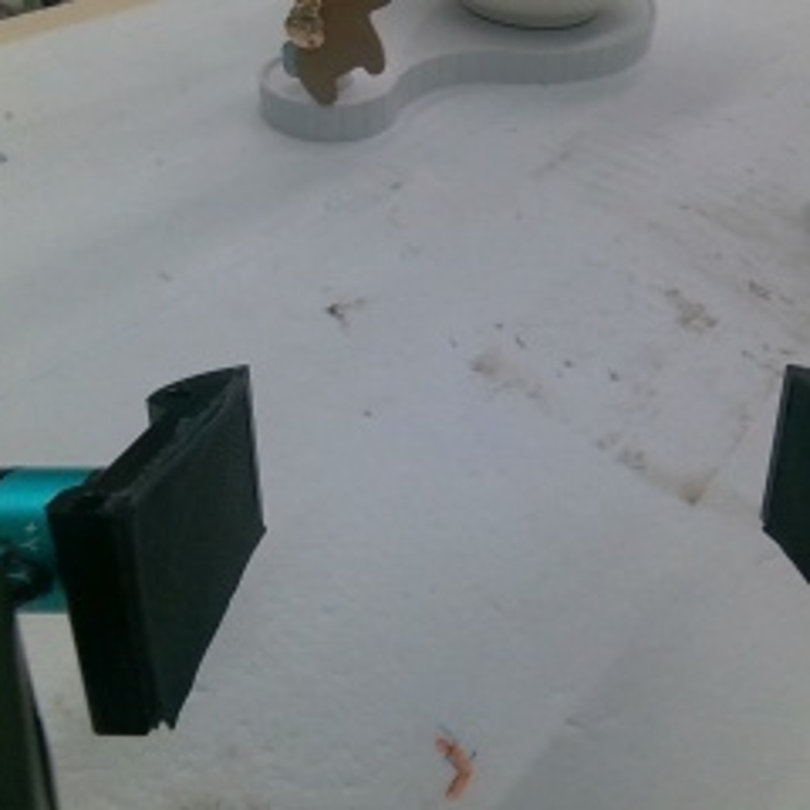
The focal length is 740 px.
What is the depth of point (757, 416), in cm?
21.3
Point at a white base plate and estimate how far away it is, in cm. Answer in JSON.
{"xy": [447, 48], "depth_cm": 33.7}
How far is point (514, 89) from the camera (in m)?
0.35
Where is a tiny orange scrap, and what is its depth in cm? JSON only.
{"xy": [460, 757], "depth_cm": 14.5}
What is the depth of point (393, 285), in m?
0.24
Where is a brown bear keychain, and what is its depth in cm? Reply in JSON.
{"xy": [332, 45], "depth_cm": 27.5}
